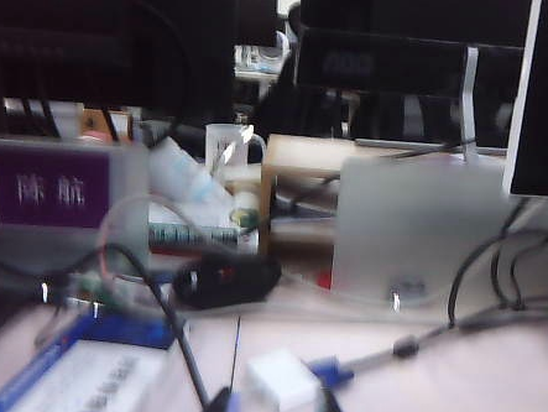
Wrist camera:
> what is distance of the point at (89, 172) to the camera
23 inches
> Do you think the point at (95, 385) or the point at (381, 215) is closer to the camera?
The point at (95, 385)
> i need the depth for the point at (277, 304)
24 inches
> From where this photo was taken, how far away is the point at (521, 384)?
19 inches
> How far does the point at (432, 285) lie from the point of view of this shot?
25 inches
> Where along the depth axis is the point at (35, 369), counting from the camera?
18 inches
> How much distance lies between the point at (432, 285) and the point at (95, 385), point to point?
14 inches
